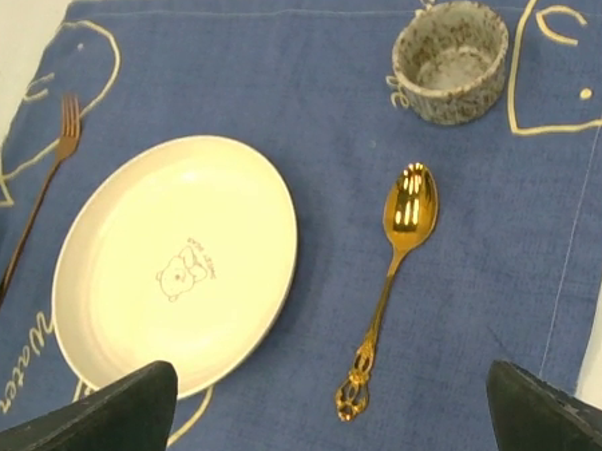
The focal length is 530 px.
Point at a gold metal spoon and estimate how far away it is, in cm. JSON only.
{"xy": [385, 292], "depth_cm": 32.9}
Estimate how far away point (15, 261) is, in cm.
44.9
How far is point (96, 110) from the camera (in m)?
0.476
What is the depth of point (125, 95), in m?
0.469
